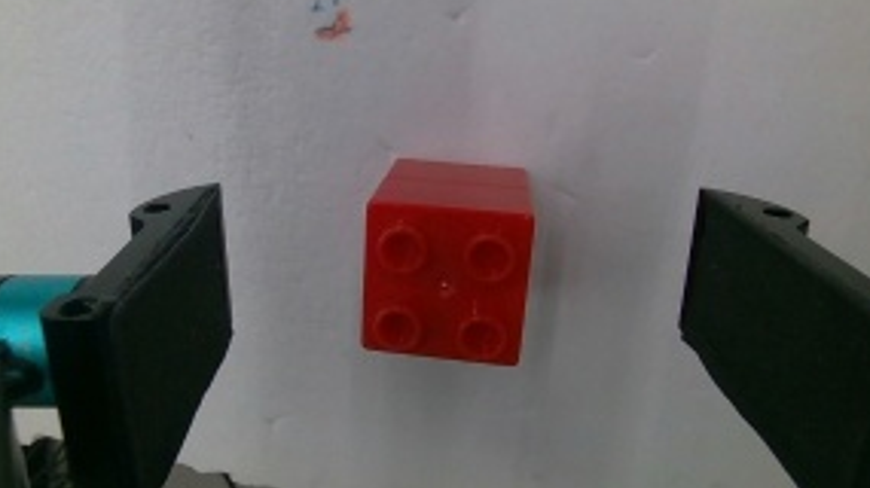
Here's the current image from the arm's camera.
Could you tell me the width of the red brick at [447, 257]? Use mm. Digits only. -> 29
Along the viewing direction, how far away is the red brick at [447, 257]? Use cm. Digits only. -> 11.8
